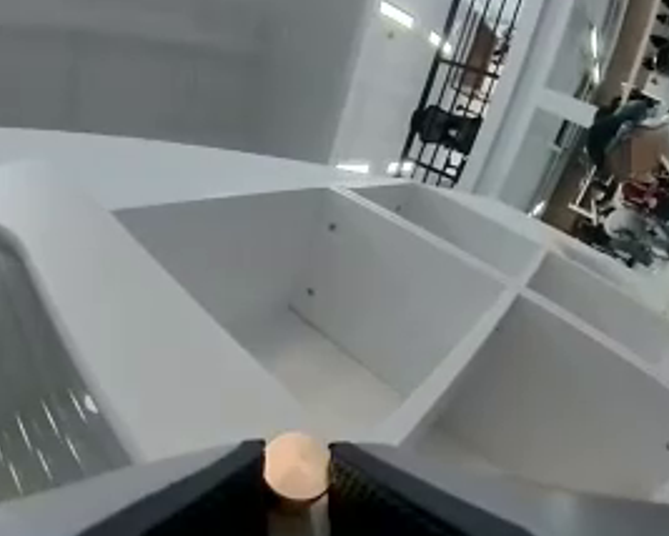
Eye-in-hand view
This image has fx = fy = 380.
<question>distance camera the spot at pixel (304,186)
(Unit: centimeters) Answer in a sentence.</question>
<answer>The distance between the lens and the spot at pixel (304,186) is 55.4 cm.</answer>
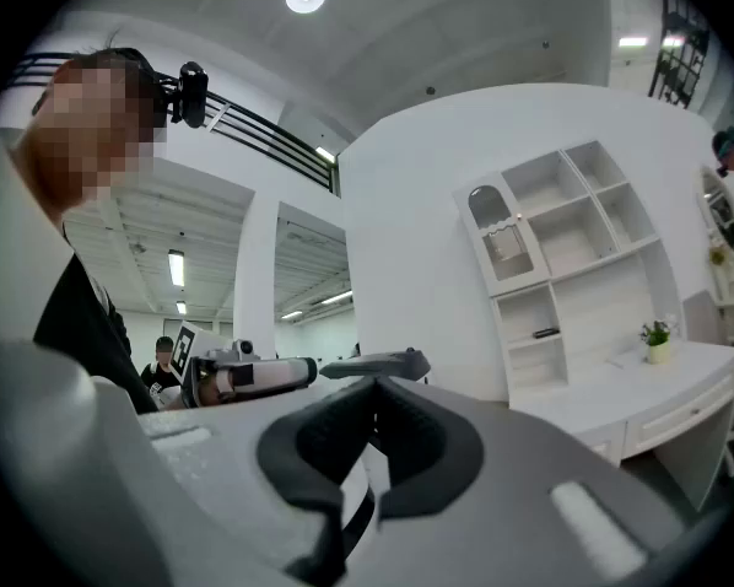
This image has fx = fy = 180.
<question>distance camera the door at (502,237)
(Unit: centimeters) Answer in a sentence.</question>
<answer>The distance between the lens and the door at (502,237) is 76.6 cm.</answer>
